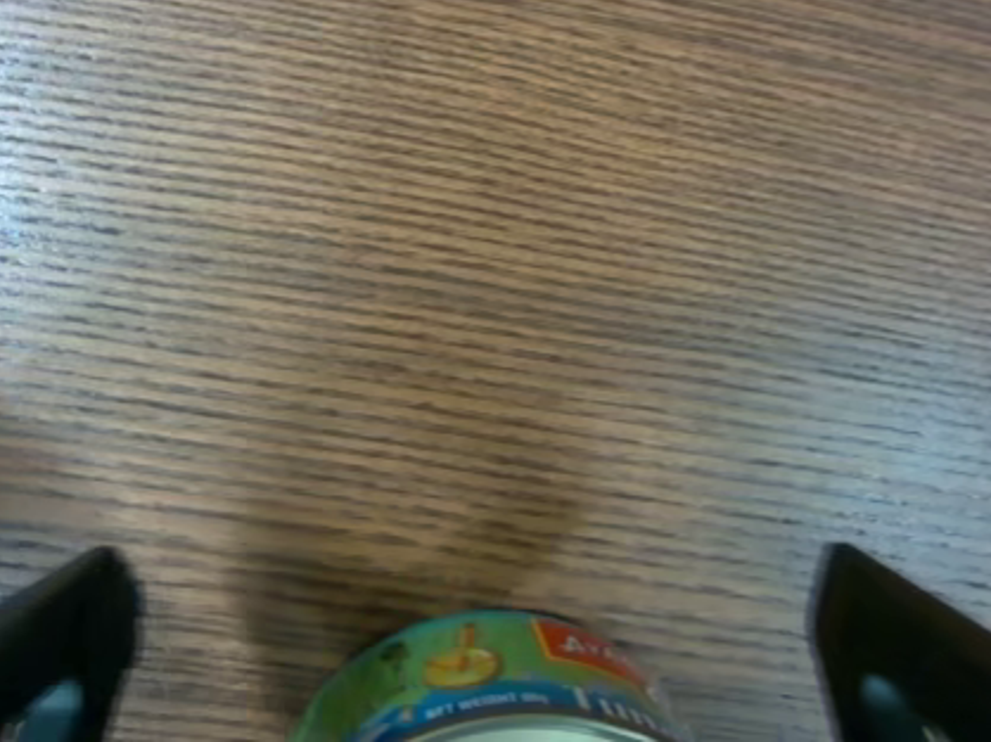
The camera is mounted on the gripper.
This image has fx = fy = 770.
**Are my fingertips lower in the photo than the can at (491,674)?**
No.

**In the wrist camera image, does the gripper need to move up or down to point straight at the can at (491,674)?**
Down.

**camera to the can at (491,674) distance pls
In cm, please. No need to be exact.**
10 cm.

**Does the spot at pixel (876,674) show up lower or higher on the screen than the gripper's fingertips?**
Lower.

